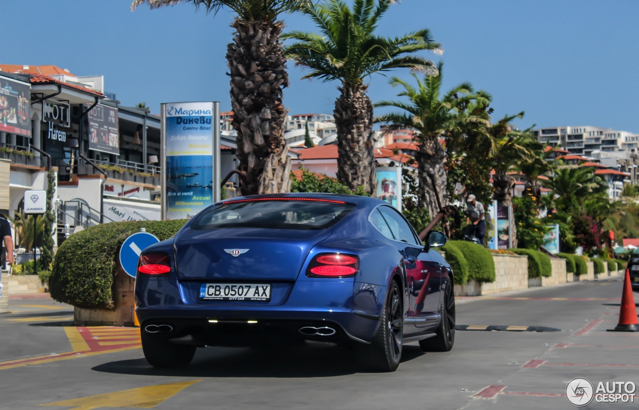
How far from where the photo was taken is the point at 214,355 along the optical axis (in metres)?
8.70

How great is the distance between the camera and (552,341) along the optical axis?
418 inches

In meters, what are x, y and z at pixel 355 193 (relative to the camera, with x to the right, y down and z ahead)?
(0.98, -0.31, 25.53)

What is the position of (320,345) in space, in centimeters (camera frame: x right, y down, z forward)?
(1, 104, 686)

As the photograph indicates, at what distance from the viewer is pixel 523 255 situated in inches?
1612

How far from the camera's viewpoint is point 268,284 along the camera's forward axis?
6707 mm

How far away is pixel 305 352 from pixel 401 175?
85.7 feet

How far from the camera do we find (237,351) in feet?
29.5

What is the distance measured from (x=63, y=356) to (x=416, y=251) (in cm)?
351

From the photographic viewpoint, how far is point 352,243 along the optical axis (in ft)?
22.9

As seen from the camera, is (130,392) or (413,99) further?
(413,99)

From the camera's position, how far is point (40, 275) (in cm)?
3206

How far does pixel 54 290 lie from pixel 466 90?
28359 mm

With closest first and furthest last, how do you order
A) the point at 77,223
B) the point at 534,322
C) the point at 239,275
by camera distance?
the point at 239,275 < the point at 534,322 < the point at 77,223

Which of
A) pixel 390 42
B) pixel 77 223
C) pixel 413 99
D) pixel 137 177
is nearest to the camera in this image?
pixel 390 42

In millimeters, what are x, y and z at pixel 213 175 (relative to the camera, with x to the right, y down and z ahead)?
(-2090, -588, 18359)

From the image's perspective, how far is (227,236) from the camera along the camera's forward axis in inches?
274

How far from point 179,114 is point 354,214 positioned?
11399 millimetres

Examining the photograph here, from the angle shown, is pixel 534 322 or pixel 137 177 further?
pixel 137 177

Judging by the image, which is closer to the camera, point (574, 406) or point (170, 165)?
point (574, 406)

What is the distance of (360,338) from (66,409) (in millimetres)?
2232

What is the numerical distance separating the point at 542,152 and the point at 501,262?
30668 mm

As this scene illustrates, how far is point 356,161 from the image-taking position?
28219 millimetres
